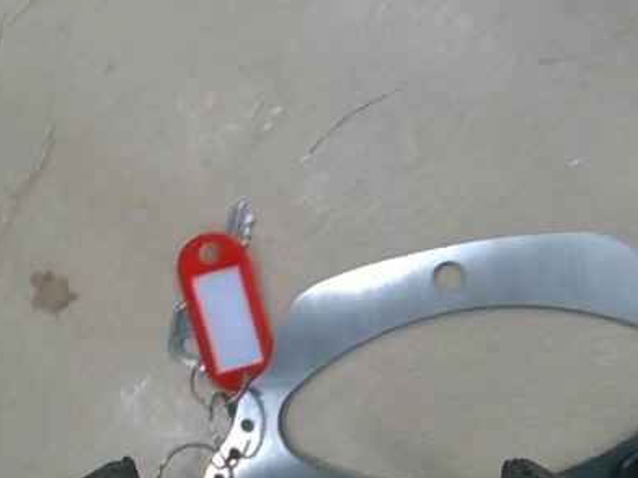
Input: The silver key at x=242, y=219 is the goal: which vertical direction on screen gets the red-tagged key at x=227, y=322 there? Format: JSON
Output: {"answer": "up"}
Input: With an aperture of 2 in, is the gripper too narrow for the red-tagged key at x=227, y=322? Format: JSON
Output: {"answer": false}
